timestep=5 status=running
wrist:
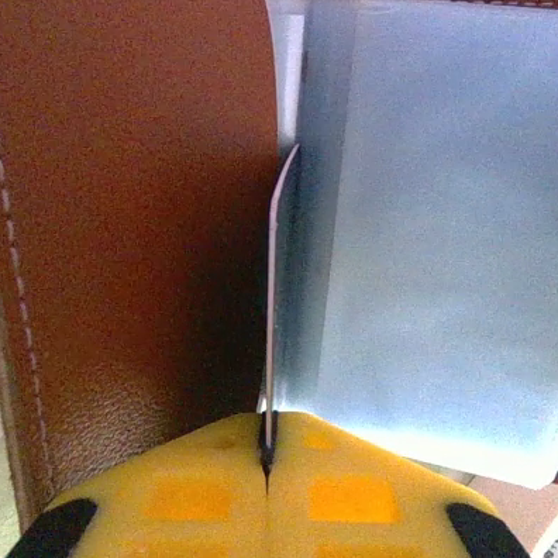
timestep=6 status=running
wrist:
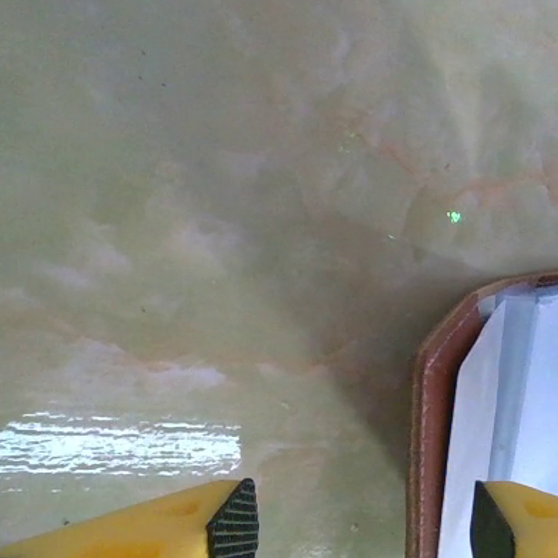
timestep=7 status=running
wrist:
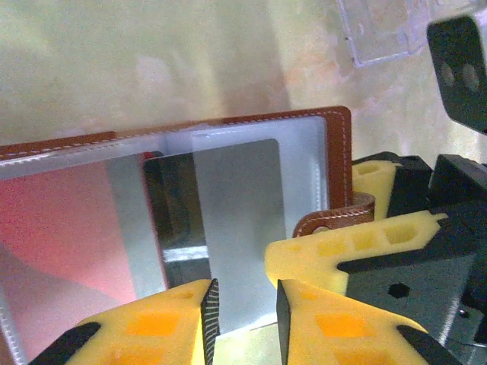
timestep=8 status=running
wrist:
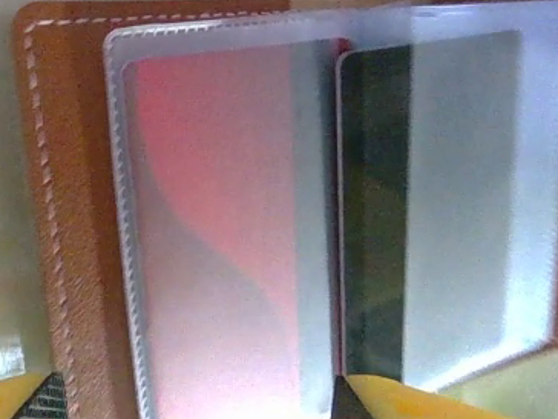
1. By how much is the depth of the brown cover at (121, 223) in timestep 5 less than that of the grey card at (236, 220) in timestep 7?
4.3 cm
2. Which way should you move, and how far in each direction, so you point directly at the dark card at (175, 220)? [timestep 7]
left 2.8 cm, up 0.2 cm
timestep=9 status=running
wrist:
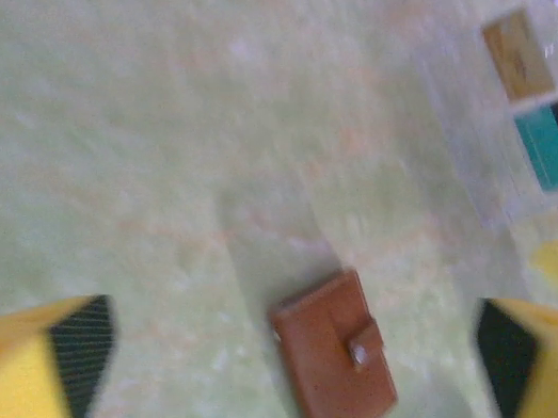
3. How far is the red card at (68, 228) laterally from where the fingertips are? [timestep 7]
left 6.1 cm
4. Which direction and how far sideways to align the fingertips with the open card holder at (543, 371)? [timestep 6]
right 5.9 cm
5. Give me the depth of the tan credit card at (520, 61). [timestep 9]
41.7 cm
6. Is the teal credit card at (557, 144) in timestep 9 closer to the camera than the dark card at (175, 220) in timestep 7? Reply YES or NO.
NO
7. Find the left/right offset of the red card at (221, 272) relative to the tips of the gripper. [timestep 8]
right 0.4 cm
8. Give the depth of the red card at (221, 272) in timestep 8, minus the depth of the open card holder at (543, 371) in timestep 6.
-6.7 cm
